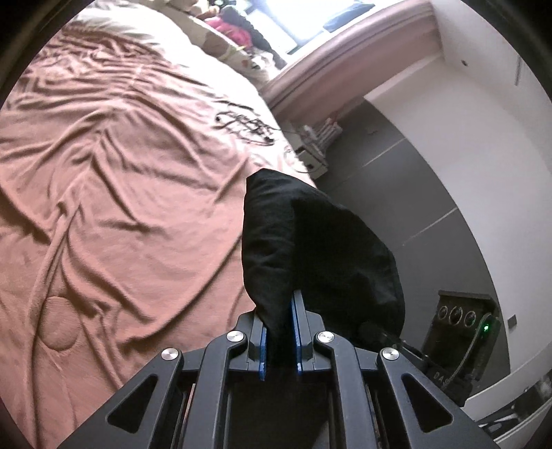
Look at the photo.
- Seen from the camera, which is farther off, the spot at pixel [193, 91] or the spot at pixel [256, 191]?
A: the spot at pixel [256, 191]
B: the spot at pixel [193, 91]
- B
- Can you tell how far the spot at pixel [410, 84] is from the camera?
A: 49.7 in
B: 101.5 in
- A
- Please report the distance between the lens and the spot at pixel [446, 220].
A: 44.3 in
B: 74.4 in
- A
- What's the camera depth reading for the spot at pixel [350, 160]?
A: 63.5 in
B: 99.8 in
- A
